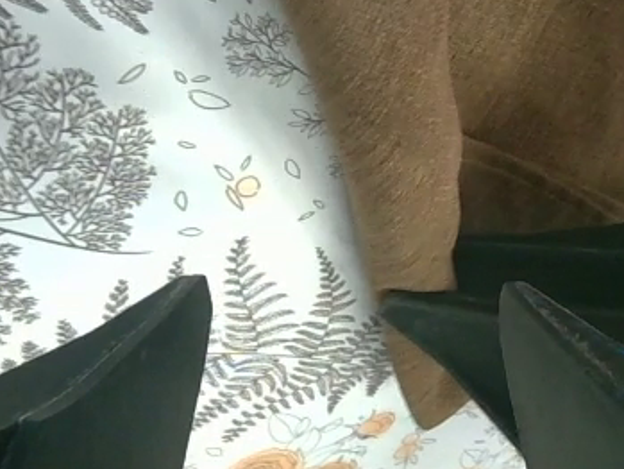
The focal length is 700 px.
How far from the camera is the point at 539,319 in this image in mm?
116

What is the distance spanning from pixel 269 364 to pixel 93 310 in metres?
0.074

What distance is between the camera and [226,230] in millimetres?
213

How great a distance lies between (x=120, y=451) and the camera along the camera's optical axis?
0.329 ft

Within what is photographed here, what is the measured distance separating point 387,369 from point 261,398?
0.055 meters

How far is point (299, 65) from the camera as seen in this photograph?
0.609ft

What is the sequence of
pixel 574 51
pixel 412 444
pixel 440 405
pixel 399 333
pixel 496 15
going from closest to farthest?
pixel 496 15 < pixel 574 51 < pixel 399 333 < pixel 440 405 < pixel 412 444

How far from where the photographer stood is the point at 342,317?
0.261 m

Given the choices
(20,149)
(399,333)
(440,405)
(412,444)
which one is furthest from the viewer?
(412,444)

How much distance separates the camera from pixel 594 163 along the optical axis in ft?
0.836

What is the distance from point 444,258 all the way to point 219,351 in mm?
87

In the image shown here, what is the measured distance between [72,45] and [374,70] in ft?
0.225

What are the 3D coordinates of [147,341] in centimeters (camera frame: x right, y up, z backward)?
(-2.5, -1.6, -11.1)

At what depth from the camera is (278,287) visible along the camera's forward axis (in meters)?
0.238

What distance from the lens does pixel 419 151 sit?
0.176 m

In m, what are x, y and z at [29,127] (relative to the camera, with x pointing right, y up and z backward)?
(-0.067, 0.025, -0.169)

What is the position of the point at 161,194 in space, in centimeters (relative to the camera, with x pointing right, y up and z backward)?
(-4.1, 1.1, -19.6)

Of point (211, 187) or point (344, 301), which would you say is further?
point (344, 301)

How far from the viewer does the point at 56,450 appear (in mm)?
80

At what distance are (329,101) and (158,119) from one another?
0.046 m

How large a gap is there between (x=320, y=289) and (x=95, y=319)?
0.245 feet

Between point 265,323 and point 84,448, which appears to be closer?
point 84,448

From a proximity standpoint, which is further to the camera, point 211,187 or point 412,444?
point 412,444
